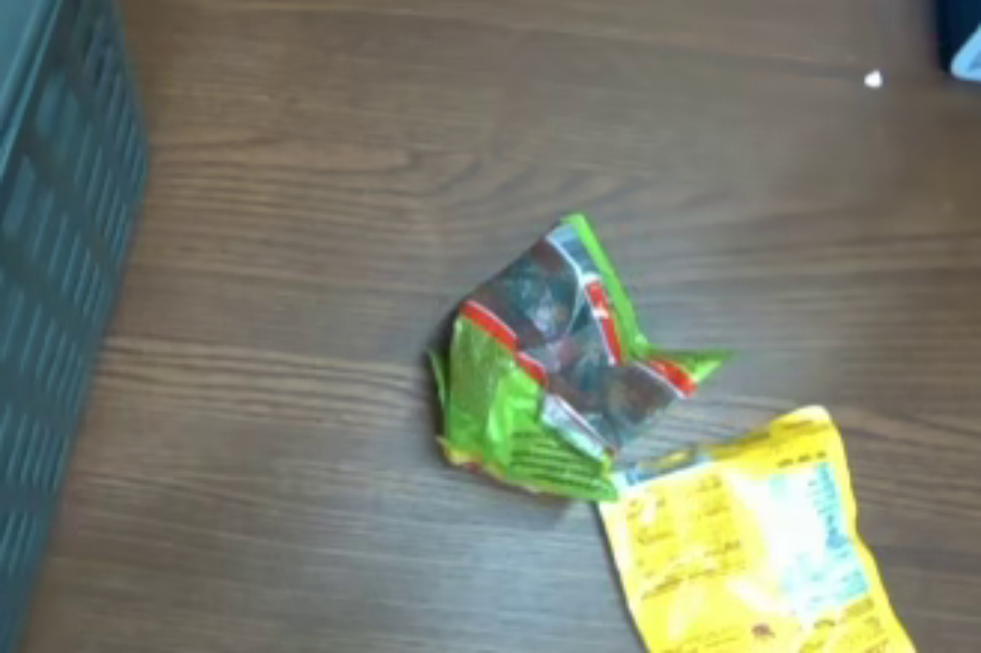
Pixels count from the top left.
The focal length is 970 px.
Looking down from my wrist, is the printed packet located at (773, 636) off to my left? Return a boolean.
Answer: false
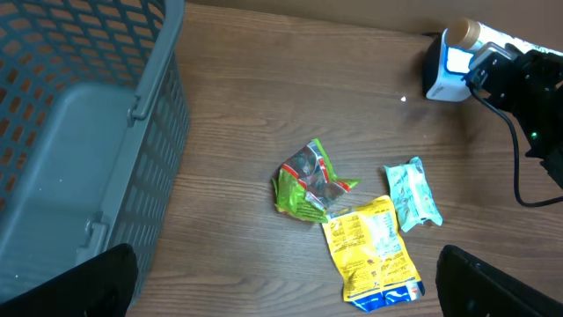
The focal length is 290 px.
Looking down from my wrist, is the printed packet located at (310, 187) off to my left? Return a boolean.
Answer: false
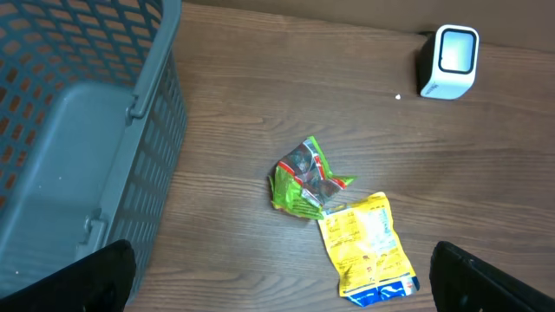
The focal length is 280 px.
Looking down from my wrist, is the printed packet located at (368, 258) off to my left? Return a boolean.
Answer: false
